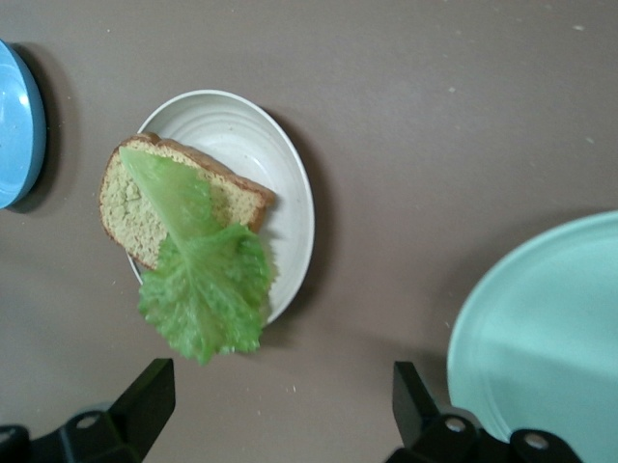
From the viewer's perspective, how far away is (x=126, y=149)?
0.301 m

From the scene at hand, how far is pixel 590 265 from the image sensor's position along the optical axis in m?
0.206

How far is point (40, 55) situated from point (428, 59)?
1.373ft

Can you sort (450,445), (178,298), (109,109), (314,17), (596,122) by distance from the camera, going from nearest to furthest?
(450,445), (596,122), (314,17), (178,298), (109,109)

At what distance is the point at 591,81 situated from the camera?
20.4cm

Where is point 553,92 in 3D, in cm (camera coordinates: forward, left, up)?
(21.2, -13.8, 8.1)

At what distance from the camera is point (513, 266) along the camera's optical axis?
0.210 m

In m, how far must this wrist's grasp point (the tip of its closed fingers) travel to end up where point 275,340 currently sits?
0.159

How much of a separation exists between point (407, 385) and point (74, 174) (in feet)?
1.380

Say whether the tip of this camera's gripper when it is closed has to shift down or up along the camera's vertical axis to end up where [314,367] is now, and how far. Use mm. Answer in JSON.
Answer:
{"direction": "down", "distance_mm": 49}

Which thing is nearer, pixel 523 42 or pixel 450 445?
pixel 450 445

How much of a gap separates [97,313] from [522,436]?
0.438 metres

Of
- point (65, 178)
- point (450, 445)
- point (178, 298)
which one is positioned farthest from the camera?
point (65, 178)

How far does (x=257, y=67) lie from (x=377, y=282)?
191 millimetres

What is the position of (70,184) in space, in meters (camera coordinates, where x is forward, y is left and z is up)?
(0.410, 0.267, 0.054)

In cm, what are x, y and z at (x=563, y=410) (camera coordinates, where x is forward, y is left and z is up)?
(22.3, -15.1, -10.7)

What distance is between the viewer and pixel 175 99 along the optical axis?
300mm

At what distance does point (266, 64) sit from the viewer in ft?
0.950

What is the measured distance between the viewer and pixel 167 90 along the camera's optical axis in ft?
1.102

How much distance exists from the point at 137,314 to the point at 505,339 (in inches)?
13.46

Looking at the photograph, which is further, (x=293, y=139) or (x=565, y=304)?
(x=293, y=139)

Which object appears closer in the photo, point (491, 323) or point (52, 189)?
point (491, 323)

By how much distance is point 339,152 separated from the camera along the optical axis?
27.2cm

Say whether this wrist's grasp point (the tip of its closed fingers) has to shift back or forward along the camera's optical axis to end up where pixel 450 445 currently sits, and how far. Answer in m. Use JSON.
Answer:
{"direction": "back", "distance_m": 0.068}

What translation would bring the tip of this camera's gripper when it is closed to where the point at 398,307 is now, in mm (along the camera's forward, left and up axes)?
(102, -72, 7)

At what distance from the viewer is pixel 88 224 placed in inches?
15.96

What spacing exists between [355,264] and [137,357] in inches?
10.71
